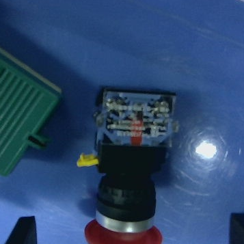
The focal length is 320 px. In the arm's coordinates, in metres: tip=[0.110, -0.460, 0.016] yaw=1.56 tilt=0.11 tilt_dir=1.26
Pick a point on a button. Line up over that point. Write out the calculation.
Button: pixel (130, 169)
Where the gripper would land: (130, 222)
Gap right in the picture ≈ -0.001 m
Gap up in the picture ≈ 0.031 m
Picture right, in the arm's axes = (cos(yaw), sin(yaw)) = (cos(1.56), sin(1.56)) = (0.011, 1.000)
Picture up, in the arm's axes = (-sin(yaw), cos(yaw)) = (-1.000, 0.011)
Move = gap right · picture right + gap up · picture up = -0.001 · (0.011, 1.000) + 0.031 · (-1.000, 0.011) = (-0.031, -0.001) m
Goal = tip + move = (0.110, -0.460) + (-0.031, -0.001) = (0.079, -0.461) m
Length of the move = √((-0.031)² + (-0.001)²) = 0.031 m
Lined up before moving (within 0.02 m)? 0.031 ≥ 0.02, so no
